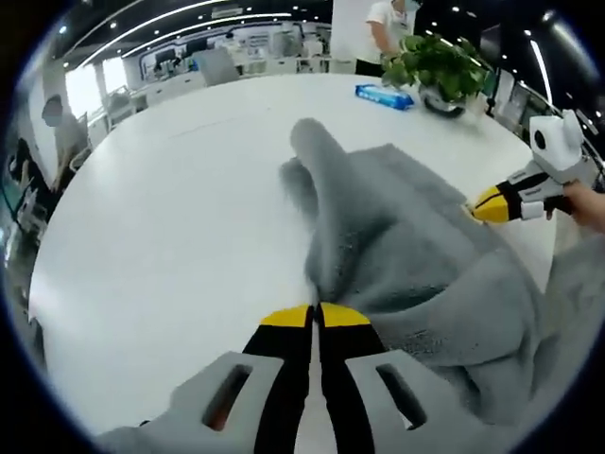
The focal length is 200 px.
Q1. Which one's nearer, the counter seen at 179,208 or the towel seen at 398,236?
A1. The towel, by the look of it.

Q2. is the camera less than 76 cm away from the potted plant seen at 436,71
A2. Yes

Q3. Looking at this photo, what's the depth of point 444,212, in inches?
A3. 7.3 in, roughly.

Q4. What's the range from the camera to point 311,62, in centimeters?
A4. It's roughly 300.2 cm from the lens.

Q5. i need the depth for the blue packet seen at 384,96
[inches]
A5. Roughly 18.5 in.

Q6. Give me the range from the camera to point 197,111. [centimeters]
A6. 46.5 cm from the camera.

